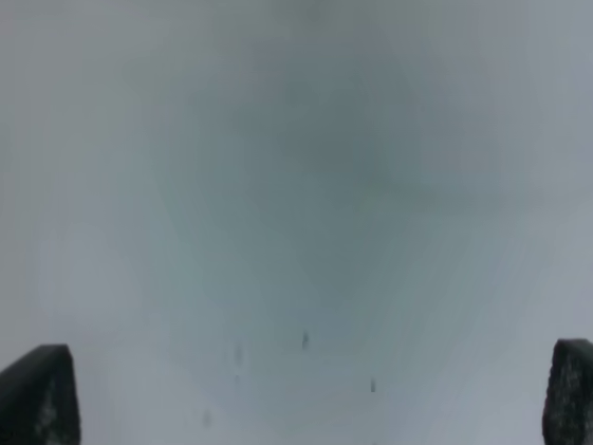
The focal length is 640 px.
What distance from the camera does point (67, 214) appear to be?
287mm

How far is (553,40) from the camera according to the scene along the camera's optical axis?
0.28 meters

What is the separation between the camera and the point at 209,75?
281mm

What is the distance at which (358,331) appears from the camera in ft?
0.95

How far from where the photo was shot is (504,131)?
281mm

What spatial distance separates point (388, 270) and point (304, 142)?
0.07 m

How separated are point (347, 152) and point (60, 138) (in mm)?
126

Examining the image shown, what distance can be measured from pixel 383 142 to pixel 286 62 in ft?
0.18

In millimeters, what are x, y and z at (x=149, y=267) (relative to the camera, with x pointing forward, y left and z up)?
(289, 66, -20)

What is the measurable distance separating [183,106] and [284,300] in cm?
9.7

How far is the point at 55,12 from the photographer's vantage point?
0.916 feet

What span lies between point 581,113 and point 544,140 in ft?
0.06

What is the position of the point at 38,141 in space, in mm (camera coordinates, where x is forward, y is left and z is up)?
(284, 114, 36)

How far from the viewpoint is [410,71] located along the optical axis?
279 millimetres

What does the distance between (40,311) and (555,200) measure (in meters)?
0.23

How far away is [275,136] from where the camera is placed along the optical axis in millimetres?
282

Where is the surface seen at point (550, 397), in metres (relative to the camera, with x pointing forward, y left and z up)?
(0.118, -0.046, -0.032)

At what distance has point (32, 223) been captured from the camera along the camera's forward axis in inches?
11.33
